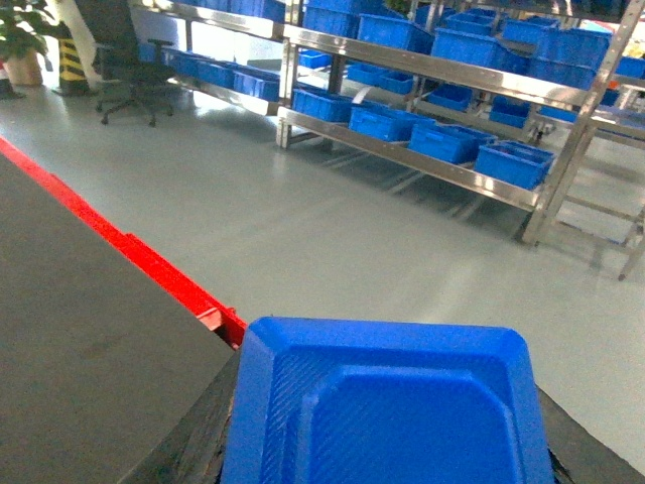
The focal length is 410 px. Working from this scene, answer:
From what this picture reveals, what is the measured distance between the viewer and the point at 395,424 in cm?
6.2

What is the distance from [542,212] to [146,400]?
252.1 cm

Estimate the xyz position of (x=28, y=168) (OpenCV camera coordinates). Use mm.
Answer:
(-574, -158, 768)

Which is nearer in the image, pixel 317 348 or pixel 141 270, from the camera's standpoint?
pixel 317 348

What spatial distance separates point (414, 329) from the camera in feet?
0.23

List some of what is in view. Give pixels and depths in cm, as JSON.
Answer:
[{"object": "red rail", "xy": [120, 248], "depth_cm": 60.0}]

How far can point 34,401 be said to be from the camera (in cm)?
37.3

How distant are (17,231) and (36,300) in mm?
183

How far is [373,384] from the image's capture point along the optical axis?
0.06 meters

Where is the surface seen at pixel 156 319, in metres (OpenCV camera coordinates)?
(-0.208, 0.080, 0.482)

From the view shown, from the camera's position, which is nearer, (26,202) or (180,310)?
(180,310)

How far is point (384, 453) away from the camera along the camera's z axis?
61mm

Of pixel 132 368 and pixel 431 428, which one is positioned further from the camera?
pixel 132 368

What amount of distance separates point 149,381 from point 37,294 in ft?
0.68

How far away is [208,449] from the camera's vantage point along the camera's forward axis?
0.206 ft

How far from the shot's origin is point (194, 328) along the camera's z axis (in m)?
0.48

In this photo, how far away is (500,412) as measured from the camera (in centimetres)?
6.2

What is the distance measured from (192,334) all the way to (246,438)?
44.0 centimetres
